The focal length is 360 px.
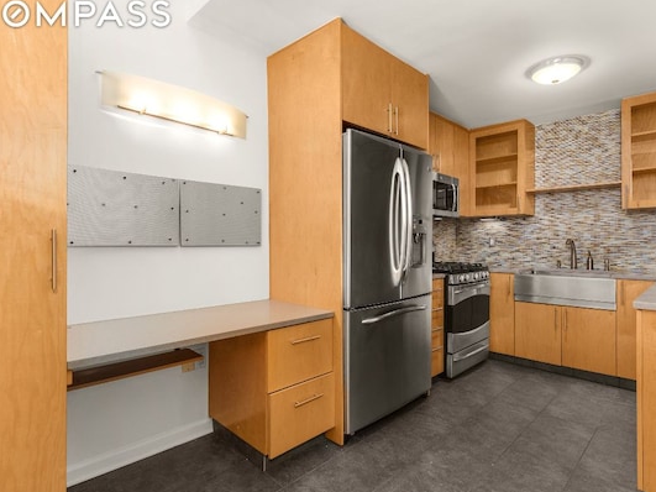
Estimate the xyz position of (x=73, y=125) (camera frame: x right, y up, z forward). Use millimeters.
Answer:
(-1275, 606, 1876)

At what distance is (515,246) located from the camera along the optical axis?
4.18 m

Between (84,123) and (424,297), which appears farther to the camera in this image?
(424,297)

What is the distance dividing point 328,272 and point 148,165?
3.93ft

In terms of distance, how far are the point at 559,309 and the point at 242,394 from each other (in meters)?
2.93

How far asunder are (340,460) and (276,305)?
97 cm

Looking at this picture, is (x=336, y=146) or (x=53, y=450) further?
(x=336, y=146)

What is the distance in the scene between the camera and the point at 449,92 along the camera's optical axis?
3.17 metres

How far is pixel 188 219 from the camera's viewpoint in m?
2.24

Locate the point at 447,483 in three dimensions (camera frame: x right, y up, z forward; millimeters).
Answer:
(608, -1200, 1830)

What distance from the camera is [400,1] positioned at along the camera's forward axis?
1.98 metres

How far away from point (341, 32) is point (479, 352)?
3.05 meters

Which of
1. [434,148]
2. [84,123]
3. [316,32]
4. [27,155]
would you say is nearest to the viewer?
[27,155]

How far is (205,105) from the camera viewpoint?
2.30 meters

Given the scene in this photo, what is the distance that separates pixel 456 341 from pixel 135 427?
8.20 feet

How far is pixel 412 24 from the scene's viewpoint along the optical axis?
217cm

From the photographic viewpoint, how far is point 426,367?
278 centimetres

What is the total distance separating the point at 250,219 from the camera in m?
2.53

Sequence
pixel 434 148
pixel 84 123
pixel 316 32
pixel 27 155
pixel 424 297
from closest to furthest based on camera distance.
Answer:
1. pixel 27 155
2. pixel 84 123
3. pixel 316 32
4. pixel 424 297
5. pixel 434 148

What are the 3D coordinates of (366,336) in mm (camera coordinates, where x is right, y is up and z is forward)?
(242, -565, 2266)

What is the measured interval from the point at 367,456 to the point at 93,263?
182 centimetres

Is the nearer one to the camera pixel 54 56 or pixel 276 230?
pixel 54 56

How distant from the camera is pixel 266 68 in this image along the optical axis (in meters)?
2.63
